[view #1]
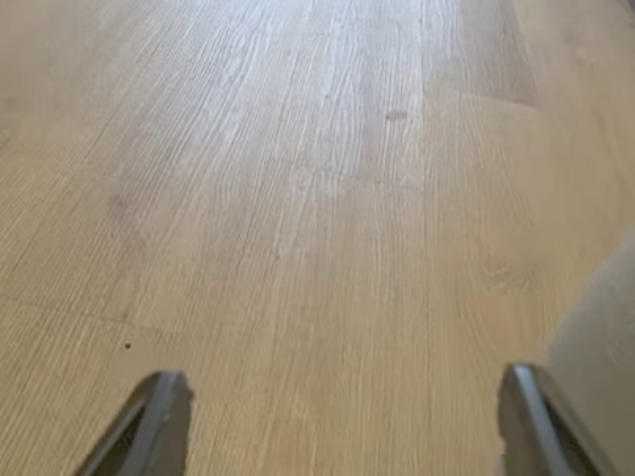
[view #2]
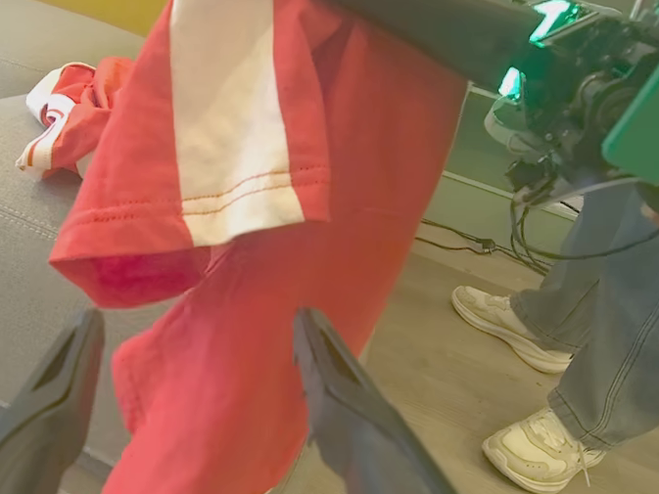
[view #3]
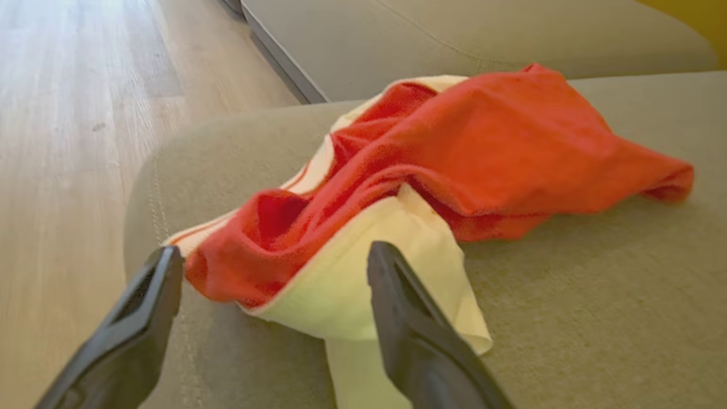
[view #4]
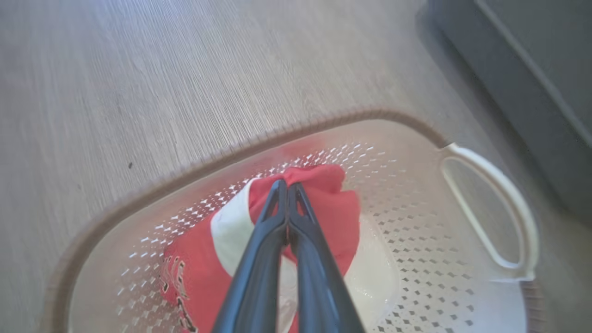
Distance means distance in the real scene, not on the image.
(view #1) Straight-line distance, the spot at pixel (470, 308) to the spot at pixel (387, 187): 20.4 cm.
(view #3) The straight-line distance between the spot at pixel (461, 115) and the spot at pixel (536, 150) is 4.8 cm.
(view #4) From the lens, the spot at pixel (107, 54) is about 34.7 cm away.
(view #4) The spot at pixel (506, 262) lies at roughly 16.3 cm from the camera.
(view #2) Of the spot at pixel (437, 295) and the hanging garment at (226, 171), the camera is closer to the hanging garment at (226, 171).
